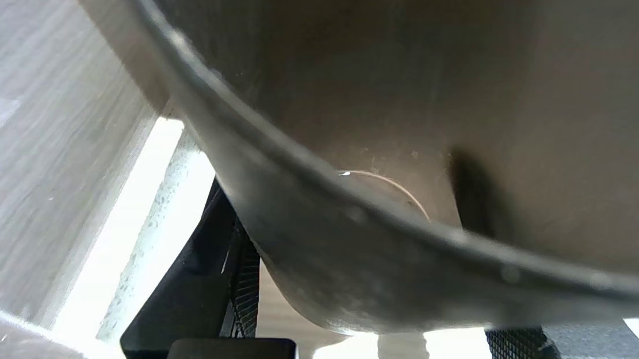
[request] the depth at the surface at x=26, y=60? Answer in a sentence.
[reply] The surface at x=26, y=60 appears at a camera distance of 13.7 centimeters.
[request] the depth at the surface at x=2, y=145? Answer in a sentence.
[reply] The surface at x=2, y=145 appears at a camera distance of 13.0 centimeters.
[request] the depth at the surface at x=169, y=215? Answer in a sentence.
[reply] The surface at x=169, y=215 appears at a camera distance of 22.0 centimeters.
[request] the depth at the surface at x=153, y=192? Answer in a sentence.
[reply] The surface at x=153, y=192 appears at a camera distance of 22.4 centimeters.
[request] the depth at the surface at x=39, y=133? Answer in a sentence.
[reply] The surface at x=39, y=133 appears at a camera distance of 14.5 centimeters.
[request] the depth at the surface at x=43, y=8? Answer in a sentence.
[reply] The surface at x=43, y=8 appears at a camera distance of 14.2 centimeters.
